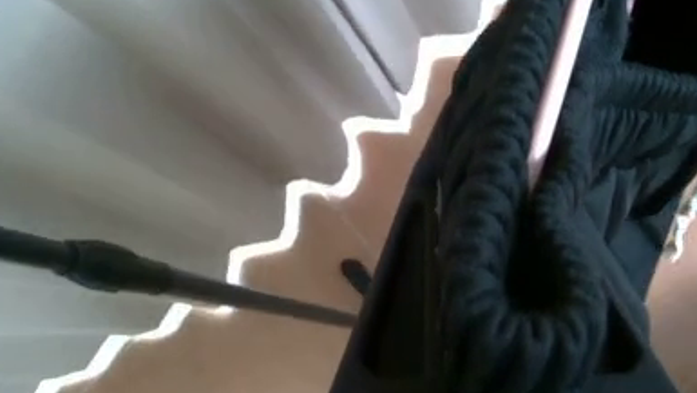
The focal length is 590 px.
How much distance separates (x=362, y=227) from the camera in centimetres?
125.7

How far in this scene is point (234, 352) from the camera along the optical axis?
1285mm

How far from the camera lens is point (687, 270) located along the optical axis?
1.021 m

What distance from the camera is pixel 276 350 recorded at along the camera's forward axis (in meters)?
1.246

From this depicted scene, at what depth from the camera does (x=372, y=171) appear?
1.286m

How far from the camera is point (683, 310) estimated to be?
0.999 meters
